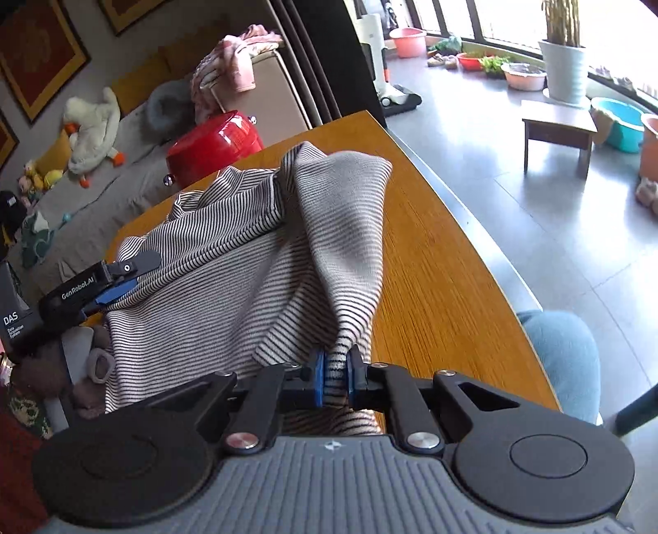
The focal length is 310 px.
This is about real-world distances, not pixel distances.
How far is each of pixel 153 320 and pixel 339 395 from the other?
23.1 centimetres

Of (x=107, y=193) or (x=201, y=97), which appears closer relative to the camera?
(x=201, y=97)

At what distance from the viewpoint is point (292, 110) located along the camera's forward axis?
86.7cm

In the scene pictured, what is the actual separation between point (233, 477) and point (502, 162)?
1.35 metres

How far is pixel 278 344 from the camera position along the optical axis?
0.16 m

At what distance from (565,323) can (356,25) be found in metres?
1.75

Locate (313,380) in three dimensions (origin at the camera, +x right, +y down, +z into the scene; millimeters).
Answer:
(-6, 32, 93)

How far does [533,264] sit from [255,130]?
853 mm

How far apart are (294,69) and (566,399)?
3.761 ft

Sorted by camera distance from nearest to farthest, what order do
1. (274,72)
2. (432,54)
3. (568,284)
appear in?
(568,284) < (274,72) < (432,54)

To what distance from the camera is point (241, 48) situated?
27.35 inches

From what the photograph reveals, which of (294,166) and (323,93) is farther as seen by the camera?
(323,93)

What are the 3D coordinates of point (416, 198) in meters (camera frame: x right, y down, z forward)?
(0.073, -0.070, 0.255)

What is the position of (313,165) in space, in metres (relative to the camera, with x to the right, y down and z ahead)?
(-0.018, -0.102, 0.261)

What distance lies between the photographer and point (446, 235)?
21.7 centimetres

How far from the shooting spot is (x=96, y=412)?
0.604ft

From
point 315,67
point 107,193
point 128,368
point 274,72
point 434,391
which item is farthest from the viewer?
point 107,193

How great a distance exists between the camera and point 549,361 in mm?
184

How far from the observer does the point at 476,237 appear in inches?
34.21

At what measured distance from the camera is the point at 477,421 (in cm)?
5.9

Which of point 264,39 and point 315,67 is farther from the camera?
point 315,67

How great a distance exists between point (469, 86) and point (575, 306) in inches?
70.87

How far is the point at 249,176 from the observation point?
348mm
